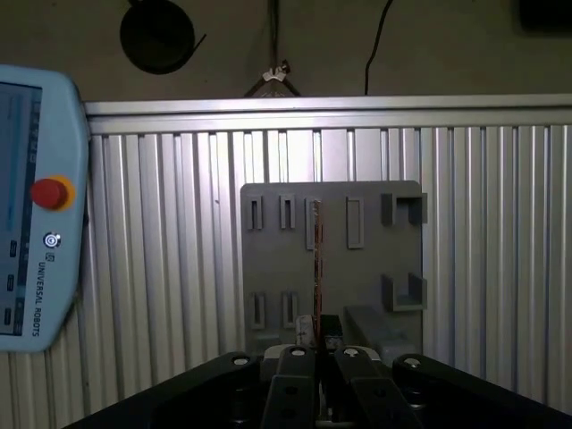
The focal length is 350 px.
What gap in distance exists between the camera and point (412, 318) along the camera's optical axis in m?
0.415

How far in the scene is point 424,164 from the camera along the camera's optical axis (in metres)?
0.412

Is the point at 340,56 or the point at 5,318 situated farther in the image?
the point at 340,56

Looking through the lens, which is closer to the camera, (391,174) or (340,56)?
(391,174)

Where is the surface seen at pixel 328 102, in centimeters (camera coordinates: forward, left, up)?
(40.1, -4.8, 13.2)

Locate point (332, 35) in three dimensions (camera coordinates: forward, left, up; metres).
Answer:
(1.184, -0.153, 0.617)

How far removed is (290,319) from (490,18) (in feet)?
4.480

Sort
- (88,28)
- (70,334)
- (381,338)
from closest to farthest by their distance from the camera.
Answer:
1. (381,338)
2. (70,334)
3. (88,28)

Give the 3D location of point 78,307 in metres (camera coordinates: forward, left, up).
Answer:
(0.401, 0.239, -0.103)

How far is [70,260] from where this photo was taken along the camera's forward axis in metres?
0.366

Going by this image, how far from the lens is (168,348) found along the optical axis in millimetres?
407

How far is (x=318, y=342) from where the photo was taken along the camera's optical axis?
0.142 meters

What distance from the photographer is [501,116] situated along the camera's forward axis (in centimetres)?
41.3

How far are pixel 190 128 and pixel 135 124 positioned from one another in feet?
0.203

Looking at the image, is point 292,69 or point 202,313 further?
point 292,69

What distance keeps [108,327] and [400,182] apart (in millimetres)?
374

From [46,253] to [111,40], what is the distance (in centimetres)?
107.1

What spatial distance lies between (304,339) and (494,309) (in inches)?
14.97

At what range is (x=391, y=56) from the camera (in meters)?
1.213

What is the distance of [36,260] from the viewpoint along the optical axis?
0.363 metres

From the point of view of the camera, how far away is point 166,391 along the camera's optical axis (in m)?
0.092

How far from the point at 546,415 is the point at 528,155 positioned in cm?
42.7

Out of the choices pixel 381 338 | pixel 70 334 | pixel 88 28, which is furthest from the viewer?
pixel 88 28
